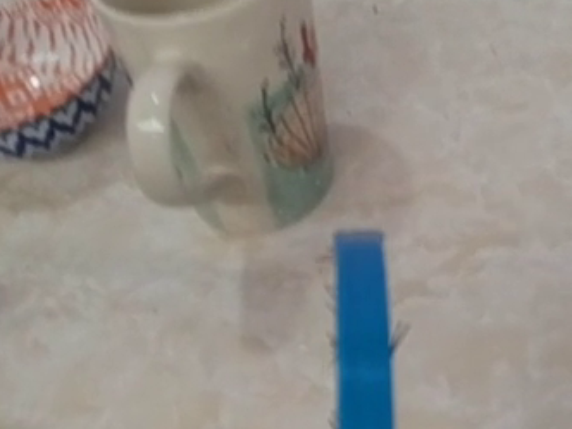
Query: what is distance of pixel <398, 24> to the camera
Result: From the lens, pixel <398, 24> is about 52.3 centimetres away.
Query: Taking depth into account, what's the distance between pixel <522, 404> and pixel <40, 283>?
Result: The estimated distance from pixel <40, 283> to pixel <522, 404> is 24.5 centimetres.
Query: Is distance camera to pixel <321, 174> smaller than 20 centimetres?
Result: No.
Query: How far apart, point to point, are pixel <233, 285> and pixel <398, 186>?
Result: The distance from pixel <233, 285> to pixel <398, 186> is 9.7 centimetres.
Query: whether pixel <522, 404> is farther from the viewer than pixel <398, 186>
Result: No.
